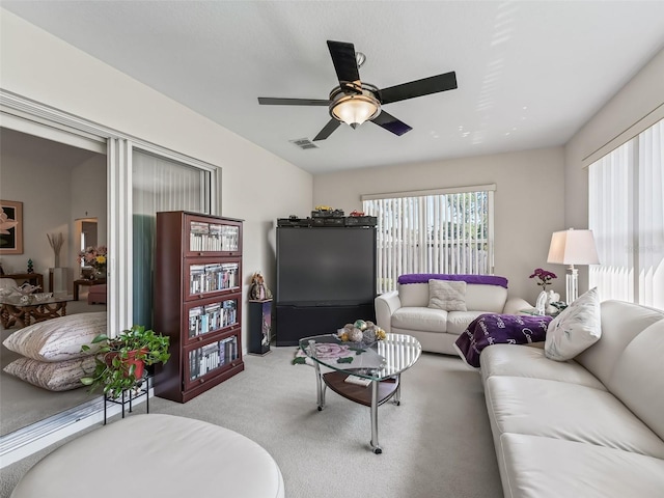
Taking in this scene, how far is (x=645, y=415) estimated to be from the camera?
51.6 inches

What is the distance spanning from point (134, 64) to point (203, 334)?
2.19 metres

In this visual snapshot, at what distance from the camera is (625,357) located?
1574 mm

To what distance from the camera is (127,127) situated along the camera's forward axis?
2.34 meters

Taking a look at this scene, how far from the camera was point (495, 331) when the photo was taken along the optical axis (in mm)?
2455

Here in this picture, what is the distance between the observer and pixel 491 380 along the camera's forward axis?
1.81 meters

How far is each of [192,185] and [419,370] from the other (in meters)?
3.05

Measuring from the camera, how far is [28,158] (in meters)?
2.58

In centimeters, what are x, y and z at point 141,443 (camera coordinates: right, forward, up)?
(-78, 123, -80)

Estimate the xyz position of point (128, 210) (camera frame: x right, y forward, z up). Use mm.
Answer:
(-1640, 2412, 313)

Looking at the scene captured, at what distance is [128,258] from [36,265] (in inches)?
48.3

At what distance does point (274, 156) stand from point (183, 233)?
7.01 feet

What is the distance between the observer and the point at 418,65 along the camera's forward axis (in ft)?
7.13

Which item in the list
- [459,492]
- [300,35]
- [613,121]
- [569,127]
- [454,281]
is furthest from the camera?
[454,281]

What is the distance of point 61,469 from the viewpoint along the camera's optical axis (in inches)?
42.7

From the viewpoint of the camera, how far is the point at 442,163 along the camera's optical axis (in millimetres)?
4461

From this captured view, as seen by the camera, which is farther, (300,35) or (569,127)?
(569,127)

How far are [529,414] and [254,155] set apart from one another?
366cm

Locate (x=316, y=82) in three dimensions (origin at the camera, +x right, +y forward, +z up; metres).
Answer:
(-0.12, 2.38, 1.32)

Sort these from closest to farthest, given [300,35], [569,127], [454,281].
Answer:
[300,35] < [569,127] < [454,281]

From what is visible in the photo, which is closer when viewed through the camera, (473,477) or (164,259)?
(473,477)

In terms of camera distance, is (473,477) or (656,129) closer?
(473,477)

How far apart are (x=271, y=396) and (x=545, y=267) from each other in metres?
3.77
